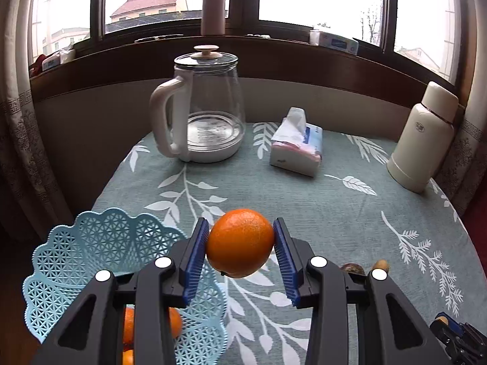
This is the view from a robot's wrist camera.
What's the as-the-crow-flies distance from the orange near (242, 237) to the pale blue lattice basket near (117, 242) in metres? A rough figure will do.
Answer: 0.19 m
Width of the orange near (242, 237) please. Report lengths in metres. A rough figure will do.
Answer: 0.03 m
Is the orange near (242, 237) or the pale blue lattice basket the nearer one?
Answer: the orange
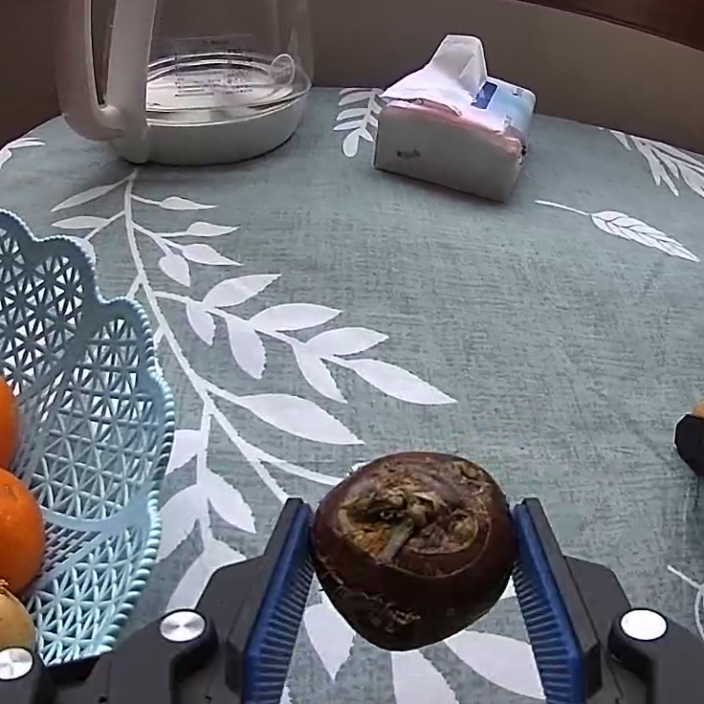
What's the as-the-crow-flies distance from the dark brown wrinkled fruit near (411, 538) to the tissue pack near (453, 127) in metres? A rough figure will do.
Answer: 0.30 m
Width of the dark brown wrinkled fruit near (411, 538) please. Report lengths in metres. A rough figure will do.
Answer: 0.04 m
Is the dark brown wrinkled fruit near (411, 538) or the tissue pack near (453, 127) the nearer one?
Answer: the dark brown wrinkled fruit
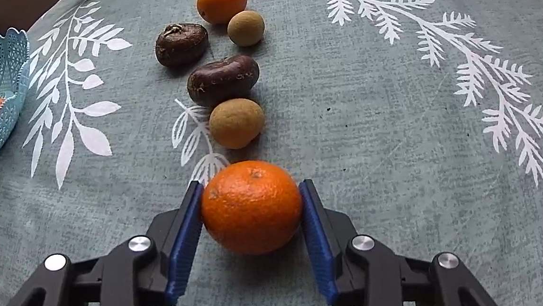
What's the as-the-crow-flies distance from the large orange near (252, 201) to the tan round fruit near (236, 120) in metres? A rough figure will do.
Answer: 0.05 m
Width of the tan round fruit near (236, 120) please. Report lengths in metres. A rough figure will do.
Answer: 0.03 m
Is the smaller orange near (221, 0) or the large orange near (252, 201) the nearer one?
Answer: the large orange
